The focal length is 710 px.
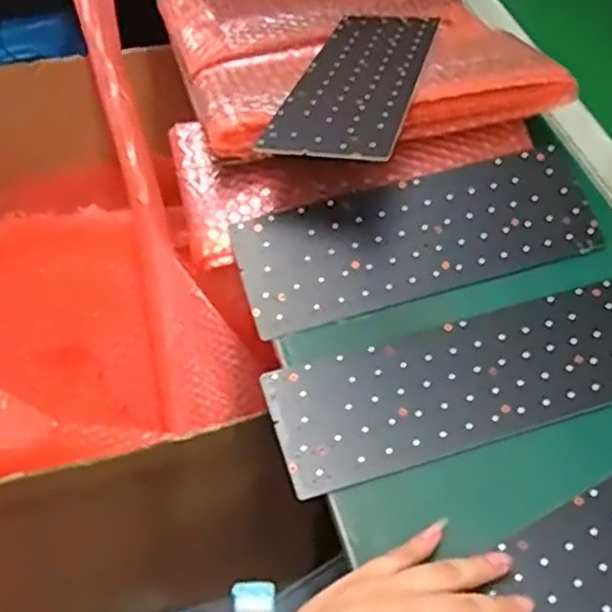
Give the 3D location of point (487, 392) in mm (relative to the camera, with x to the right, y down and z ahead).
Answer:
(124, 59, 484)

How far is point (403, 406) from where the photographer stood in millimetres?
478

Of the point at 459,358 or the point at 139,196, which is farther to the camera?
the point at 139,196

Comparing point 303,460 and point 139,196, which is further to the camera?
point 139,196

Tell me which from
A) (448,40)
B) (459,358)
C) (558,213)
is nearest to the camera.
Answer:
(459,358)

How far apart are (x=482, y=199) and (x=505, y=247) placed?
4.3 cm

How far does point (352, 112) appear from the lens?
0.520 metres

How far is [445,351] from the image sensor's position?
1.654 feet

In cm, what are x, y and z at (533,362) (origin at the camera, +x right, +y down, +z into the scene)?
(16.0, 4.0, 49.9)

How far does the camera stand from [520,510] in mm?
438

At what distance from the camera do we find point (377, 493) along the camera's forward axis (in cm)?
44.5

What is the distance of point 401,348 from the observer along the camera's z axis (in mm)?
505

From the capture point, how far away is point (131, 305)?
923 mm

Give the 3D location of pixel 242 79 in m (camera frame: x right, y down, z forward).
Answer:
(-0.053, -0.187, 0.593)

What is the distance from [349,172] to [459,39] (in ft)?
0.564

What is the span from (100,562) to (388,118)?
588 millimetres

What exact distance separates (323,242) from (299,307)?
0.180 feet

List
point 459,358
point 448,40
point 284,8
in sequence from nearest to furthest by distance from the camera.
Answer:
point 459,358, point 448,40, point 284,8

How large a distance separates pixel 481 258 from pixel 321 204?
129 millimetres

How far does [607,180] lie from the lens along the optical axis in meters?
0.597

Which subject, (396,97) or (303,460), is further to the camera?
(396,97)

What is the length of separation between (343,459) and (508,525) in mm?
109

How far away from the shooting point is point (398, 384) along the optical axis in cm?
48.9
